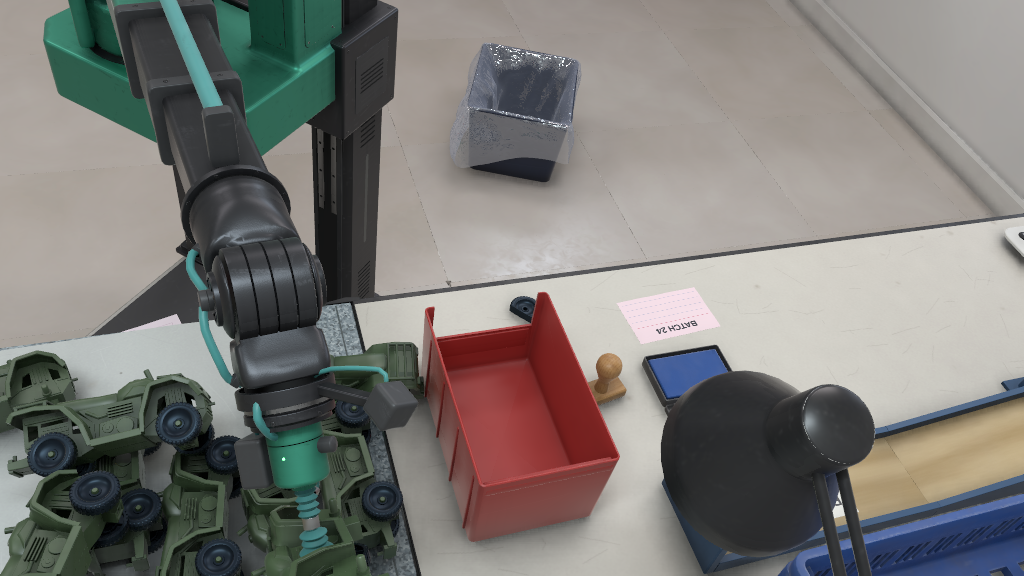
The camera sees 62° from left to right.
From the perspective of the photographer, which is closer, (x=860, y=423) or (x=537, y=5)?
(x=860, y=423)

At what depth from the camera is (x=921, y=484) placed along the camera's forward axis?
41.24 inches

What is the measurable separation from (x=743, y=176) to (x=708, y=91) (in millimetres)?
473

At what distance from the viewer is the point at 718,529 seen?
0.594 m

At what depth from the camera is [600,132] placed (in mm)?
2832

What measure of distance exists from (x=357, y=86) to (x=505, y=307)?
440 millimetres

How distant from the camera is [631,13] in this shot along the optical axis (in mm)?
3409

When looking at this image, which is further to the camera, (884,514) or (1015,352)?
(1015,352)

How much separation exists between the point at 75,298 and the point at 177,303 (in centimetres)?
45.4

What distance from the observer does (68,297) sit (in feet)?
6.761

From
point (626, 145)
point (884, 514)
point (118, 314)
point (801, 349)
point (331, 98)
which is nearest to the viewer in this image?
point (884, 514)

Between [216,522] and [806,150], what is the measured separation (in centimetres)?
256.2

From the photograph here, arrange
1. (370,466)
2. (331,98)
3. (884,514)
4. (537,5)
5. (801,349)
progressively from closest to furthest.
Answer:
(370,466)
(884,514)
(801,349)
(331,98)
(537,5)

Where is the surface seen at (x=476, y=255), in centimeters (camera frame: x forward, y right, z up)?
(235.8, -9.7, 8.9)

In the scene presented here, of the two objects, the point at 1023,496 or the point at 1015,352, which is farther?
the point at 1015,352

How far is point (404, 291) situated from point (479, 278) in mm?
207

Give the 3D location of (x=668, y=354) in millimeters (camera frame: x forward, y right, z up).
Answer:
(1126, 205, -87)

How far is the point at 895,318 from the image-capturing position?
1.255 metres

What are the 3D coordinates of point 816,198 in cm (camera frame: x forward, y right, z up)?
(275.7, 97.7, 28.7)

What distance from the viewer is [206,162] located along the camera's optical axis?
67.5cm

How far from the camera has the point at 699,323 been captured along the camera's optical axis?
119.0 cm

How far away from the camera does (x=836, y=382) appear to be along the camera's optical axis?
3.782ft

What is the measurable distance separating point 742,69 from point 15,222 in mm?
2467
